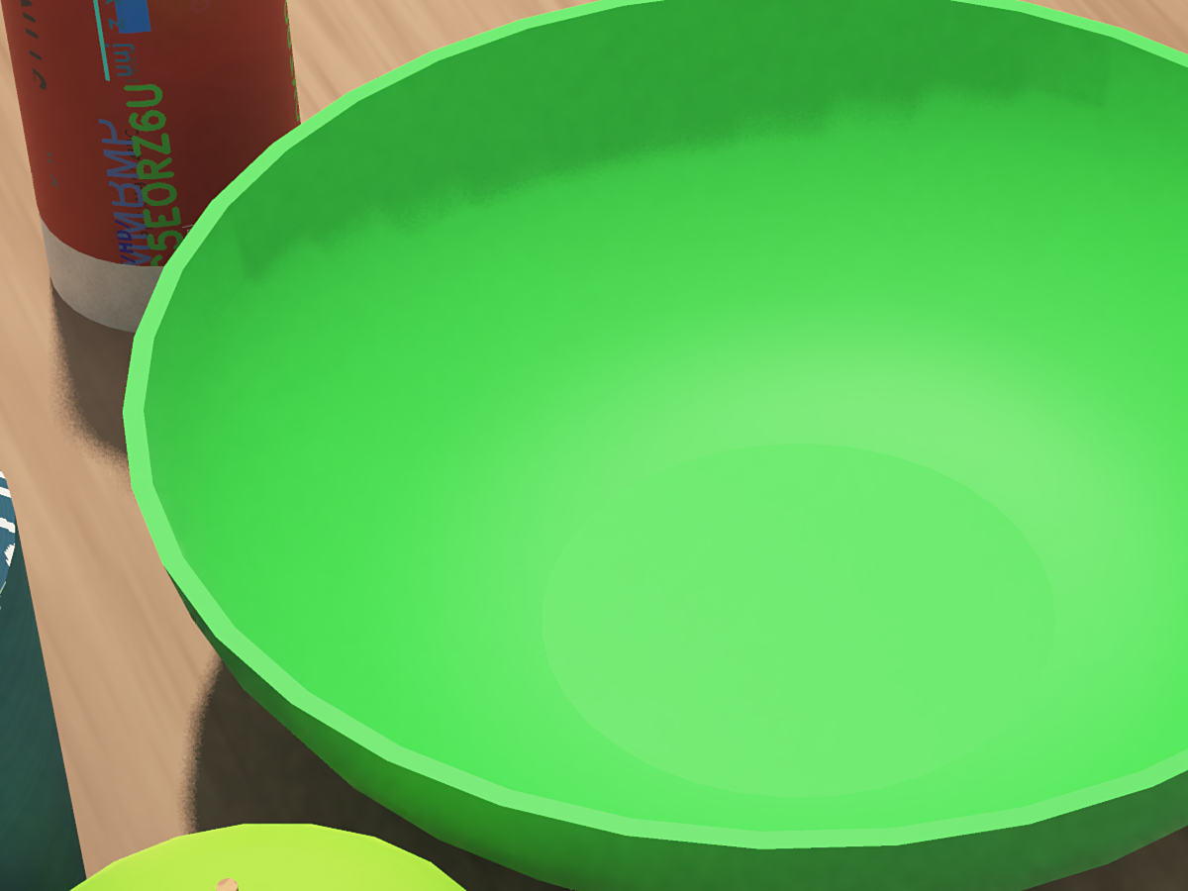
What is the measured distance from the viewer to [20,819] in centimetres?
44.8

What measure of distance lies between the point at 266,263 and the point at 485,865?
0.105 meters

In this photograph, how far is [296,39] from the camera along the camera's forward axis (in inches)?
27.18

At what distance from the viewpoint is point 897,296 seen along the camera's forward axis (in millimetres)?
601

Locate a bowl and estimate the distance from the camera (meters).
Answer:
(708, 443), 0.589 meters

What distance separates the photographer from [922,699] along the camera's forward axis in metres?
0.543

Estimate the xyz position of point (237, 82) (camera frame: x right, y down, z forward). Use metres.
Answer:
(-0.059, -0.060, 0.597)

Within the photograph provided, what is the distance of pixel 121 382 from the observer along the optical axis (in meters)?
0.614

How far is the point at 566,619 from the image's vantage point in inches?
22.02

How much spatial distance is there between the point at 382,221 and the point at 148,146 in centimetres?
4.3

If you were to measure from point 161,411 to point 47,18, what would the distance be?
88mm

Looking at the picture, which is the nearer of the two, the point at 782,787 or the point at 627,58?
the point at 782,787

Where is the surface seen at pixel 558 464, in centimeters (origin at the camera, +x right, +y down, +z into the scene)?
(-0.6, 0.3, 58.5)

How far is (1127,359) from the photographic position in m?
0.582

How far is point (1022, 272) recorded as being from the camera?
0.595 meters

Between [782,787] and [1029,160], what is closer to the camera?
[782,787]

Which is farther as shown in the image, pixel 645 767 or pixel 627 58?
pixel 627 58

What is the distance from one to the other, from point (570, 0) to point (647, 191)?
0.339 ft
